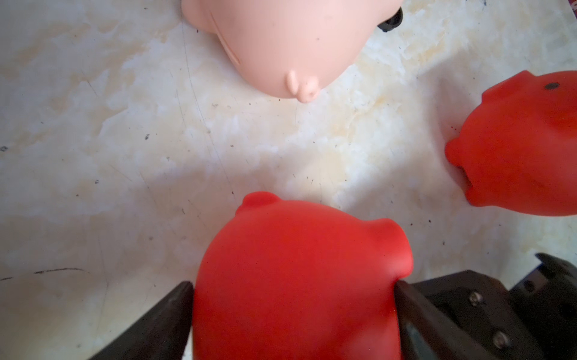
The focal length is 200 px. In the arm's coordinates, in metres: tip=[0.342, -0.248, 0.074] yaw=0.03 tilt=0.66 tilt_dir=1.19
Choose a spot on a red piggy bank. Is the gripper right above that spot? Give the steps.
Red piggy bank: at (301, 269)
Where the gripper would land: (291, 292)
Error right in the picture ≈ -0.002 m
Error up in the picture ≈ 0.015 m
Picture right, in the arm's axes = (cos(yaw), sin(yaw)) = (cos(0.03), sin(0.03)) = (1.000, 0.030)
Picture up, in the arm's axes = (-sin(yaw), cos(yaw)) = (-0.030, 1.000)
Move = error right × picture right + error up × picture up = -0.002 × (1.000, 0.030) + 0.015 × (-0.030, 1.000) = (-0.002, 0.015) m
New position = tip + move = (0.342, -0.248) + (-0.002, 0.015) = (0.340, -0.233) m
Distance to move = √((-0.002)² + 0.015²) = 0.015 m
Lined up (within 0.02 m)? 0.015 < 0.02, so yes
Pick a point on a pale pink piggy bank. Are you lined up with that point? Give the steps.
Pale pink piggy bank: at (291, 43)
Where the gripper would land: (291, 292)
Error right in the picture ≈ -0.002 m
Error up in the picture ≈ 0.113 m
Picture right, in the arm's axes = (cos(yaw), sin(yaw)) = (cos(0.03), sin(0.03)) = (1.000, 0.030)
Picture up, in the arm's axes = (-sin(yaw), cos(yaw)) = (-0.030, 1.000)
Move = error right × picture right + error up × picture up = -0.002 × (1.000, 0.030) + 0.113 × (-0.030, 1.000) = (-0.005, 0.113) m
New position = tip + move = (0.342, -0.248) + (-0.005, 0.113) = (0.337, -0.135) m
Distance to move = √((-0.005)² + 0.113²) = 0.113 m
Lined up (within 0.02 m)? 0.113 ≥ 0.02, so no
